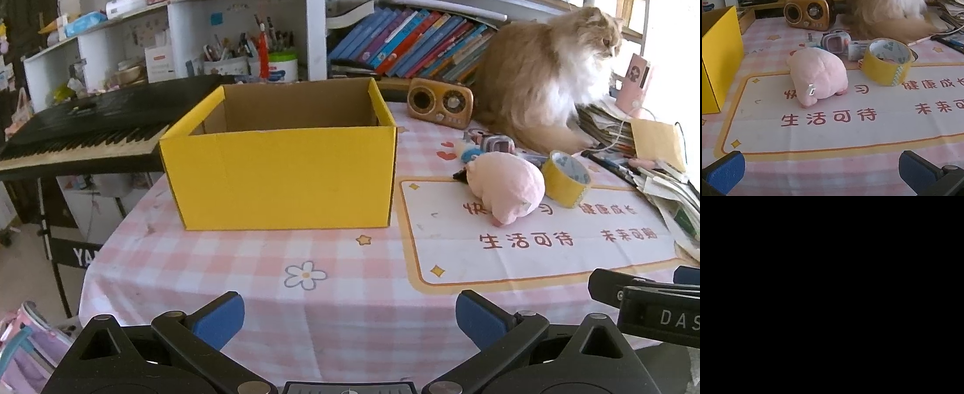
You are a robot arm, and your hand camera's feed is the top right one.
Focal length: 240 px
I'd like to know which is nearer the camera: the pink plush pig at 817,78 or the small purple toy watch at 836,41.
Answer: pink plush pig
Teleop here, how wide is the pink plush pig at 817,78 so I can set the jaws? [cm] No need to be exact. Leave out the unit.
Answer: 8
Estimate the distance that separates the small purple toy watch at 836,41 and the pink plush pig at 817,78. [cm] No need to be exact. Leave out the unit.
Answer: 17
